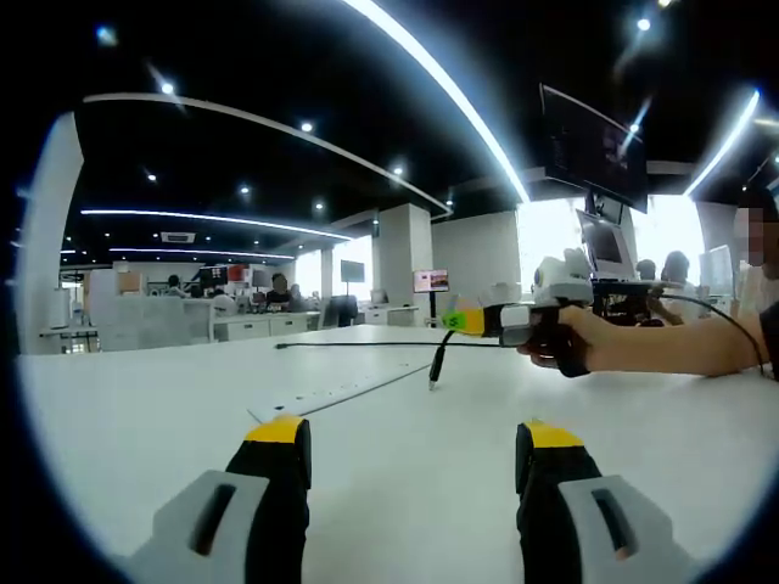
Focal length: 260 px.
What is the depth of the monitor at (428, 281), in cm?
438.9
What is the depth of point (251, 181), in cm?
332.1
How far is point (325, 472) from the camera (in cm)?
14.0
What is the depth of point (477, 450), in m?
0.165
